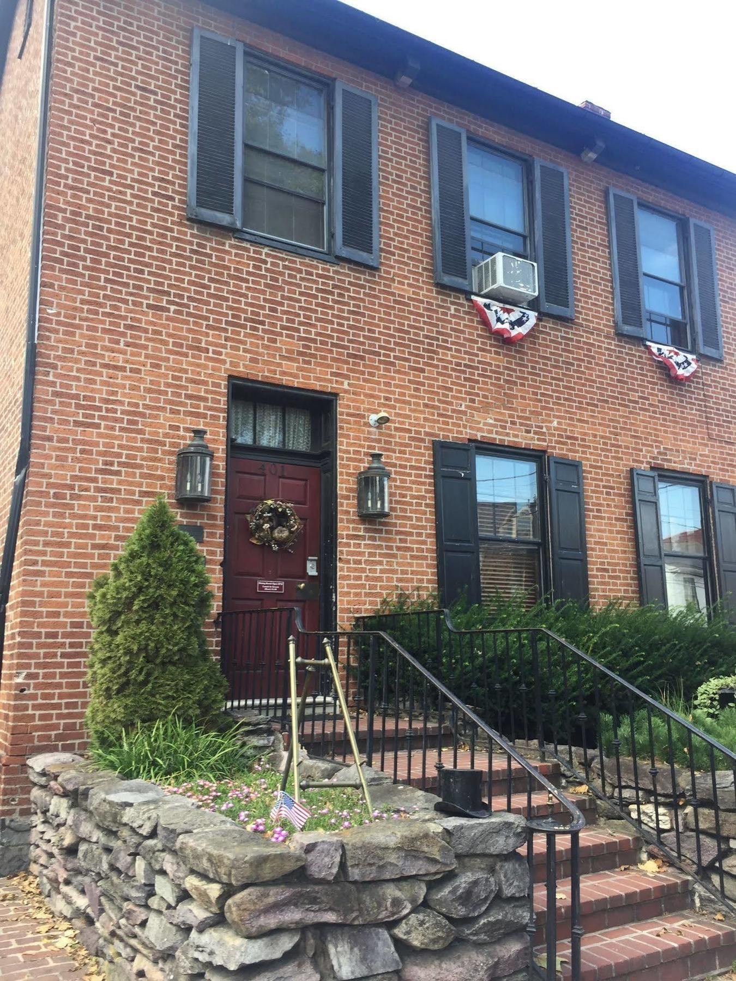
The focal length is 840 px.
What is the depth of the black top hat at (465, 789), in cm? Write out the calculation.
Opposite edges: (434, 806), (489, 806)
Physical size ≈ 23.8 cm
Size in the image = 489 − 434 = 55 px
Depth = focal length × physical size / size in the image = 840 × 23.8 / 55 = 363.5 cm
